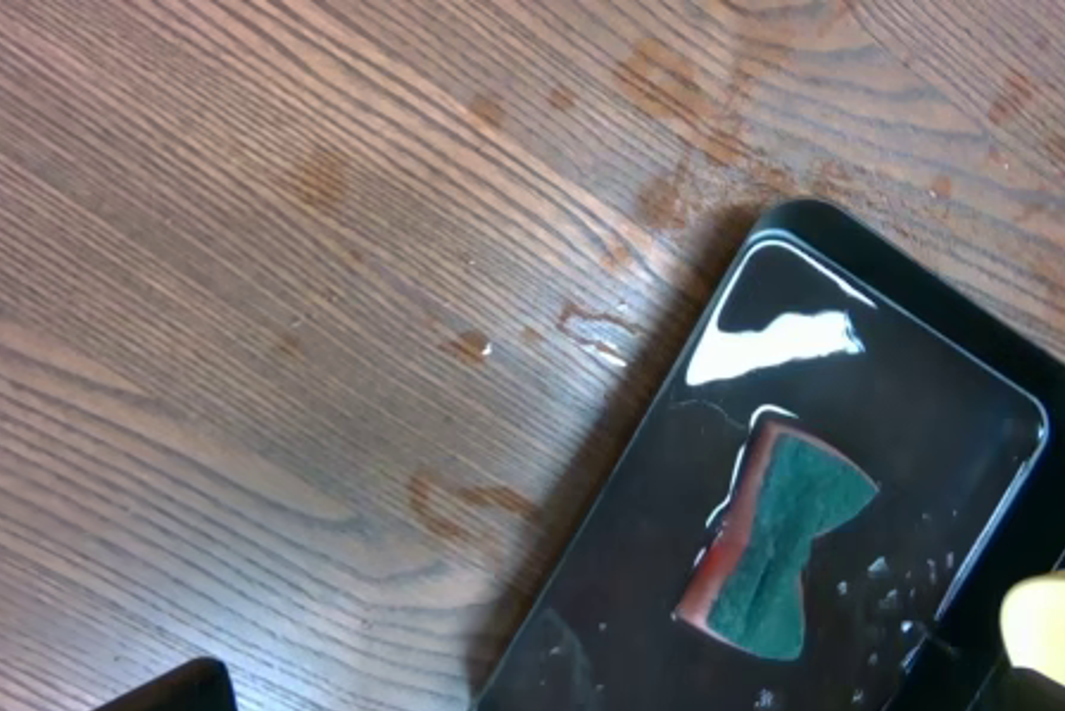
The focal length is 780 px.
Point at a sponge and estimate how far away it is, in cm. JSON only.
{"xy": [802, 488], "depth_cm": 34.1}
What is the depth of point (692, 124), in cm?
31.7
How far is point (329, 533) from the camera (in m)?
0.315
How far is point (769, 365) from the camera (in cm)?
33.1
